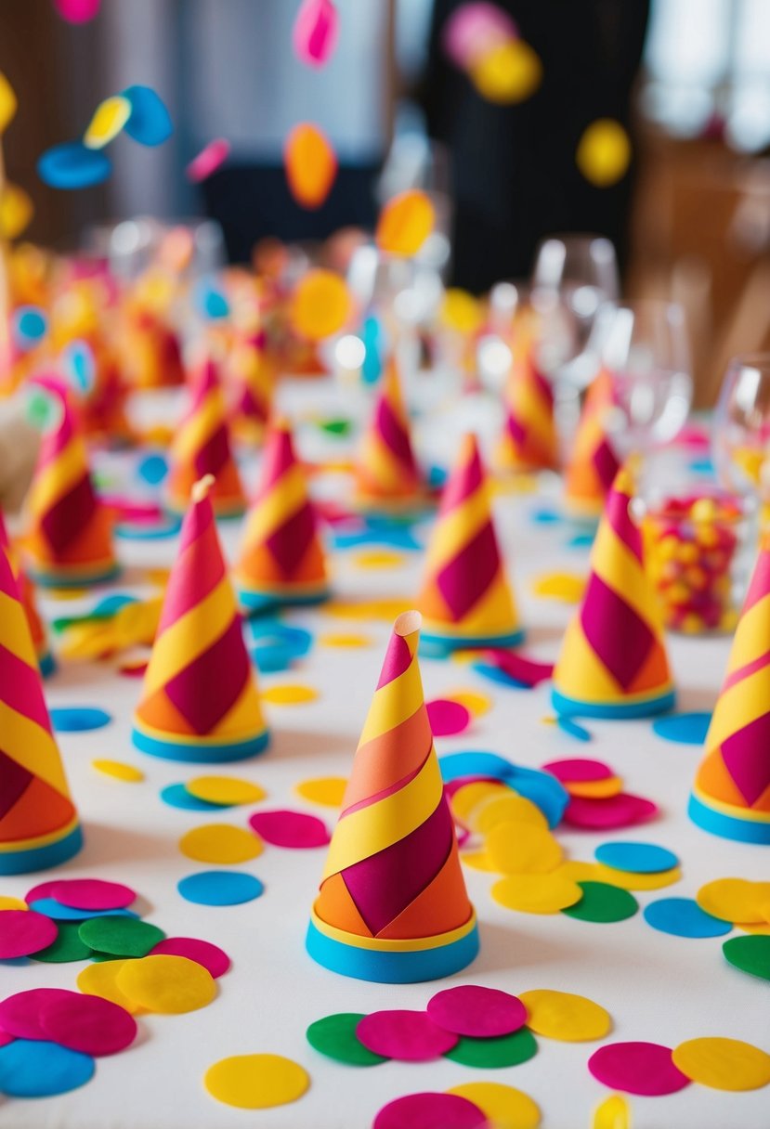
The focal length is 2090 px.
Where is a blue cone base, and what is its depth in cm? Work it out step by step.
Pixel: (391, 961)
Edge pixels: (312, 956), (475, 958)
Size in pixels = sqrt((475 - 312)**2 + (958 - 956)**2) = 163 px
Real size ~ 4.9 cm
Distance from the camera = focal length * real size / size in pixels = 2090 * 4.9 / 163 = 62.8 cm
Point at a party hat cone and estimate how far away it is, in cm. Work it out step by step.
Pixel: (396, 846)
Edge pixels: (392, 981), (405, 612)
Size in pixels = sqrt((405 - 392)**2 + (981 - 612)**2) = 369 px
Real size ~ 11.3 cm
Distance from the camera = focal length * real size / size in pixels = 2090 * 11.3 / 369 = 64.0 cm
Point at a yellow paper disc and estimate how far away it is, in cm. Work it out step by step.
Pixel: (256, 1081)
Edge pixels: (203, 1081), (309, 1081)
Size in pixels = 309 - 203 = 106 px
Real size ~ 2.9 cm
Distance from the camera = focal length * real size / size in pixels = 2090 * 2.9 / 106 = 57.2 cm
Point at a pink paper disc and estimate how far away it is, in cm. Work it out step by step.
Pixel: (637, 1070)
Edge pixels: (588, 1059), (689, 1080)
Size in pixels = sqrt((689 - 588)**2 + (1080 - 1059)**2) = 103 px
Real size ~ 2.9 cm
Distance from the camera = focal length * real size / size in pixels = 2090 * 2.9 / 103 = 58.8 cm
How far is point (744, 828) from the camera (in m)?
0.722
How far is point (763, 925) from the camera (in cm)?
66.5
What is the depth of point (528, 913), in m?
0.671
